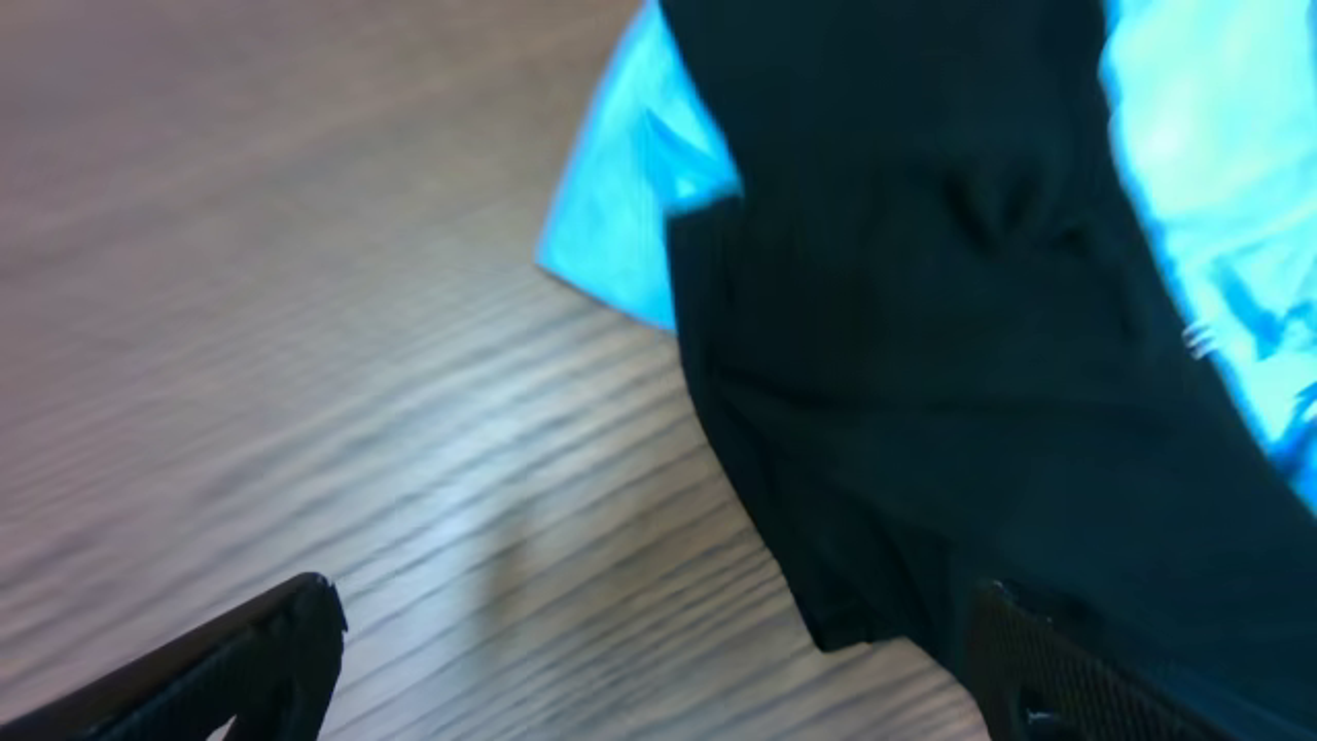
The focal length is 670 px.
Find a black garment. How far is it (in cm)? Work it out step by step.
Position in the image: (976, 429)
Edge pixels: (684, 364), (1208, 364)
Size in pixels = 1208 - 684 = 524 px
Real size: about 18.6 cm
Depth = focal length * real size / size in pixels = 670 * 18.6 / 524 = 23.8 cm
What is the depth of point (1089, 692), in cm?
6.9
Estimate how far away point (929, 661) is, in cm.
22.0
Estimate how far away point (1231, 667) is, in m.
0.22
